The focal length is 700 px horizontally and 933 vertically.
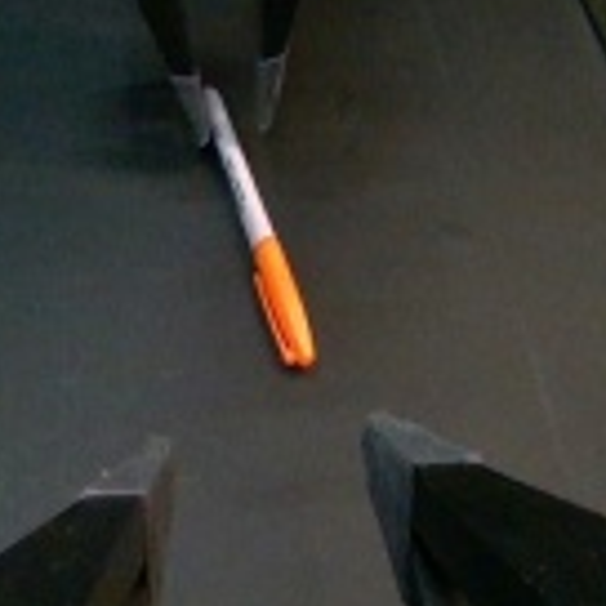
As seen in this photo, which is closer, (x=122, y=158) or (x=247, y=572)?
(x=247, y=572)

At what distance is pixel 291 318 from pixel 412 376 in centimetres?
6.2

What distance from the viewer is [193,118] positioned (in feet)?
1.227

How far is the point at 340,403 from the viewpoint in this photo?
0.328 m

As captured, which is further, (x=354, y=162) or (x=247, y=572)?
(x=354, y=162)

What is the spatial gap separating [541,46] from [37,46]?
0.317 metres

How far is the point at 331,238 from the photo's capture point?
1.220 ft

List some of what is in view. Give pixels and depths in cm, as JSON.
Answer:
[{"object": "pen", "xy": [256, 216], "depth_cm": 35.7}]

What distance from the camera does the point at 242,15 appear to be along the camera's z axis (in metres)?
0.445

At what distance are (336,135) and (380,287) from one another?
0.270 ft

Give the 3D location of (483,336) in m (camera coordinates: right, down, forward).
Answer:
(0.090, 0.013, 0.356)

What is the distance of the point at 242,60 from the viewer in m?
0.426

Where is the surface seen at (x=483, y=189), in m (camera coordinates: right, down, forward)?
(0.101, -0.048, 0.402)

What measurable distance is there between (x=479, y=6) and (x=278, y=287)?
23.7cm

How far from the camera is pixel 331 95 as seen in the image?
1.382ft

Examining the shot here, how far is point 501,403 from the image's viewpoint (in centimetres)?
34.0

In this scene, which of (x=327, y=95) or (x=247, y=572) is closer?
(x=247, y=572)

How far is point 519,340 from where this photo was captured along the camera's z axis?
358mm
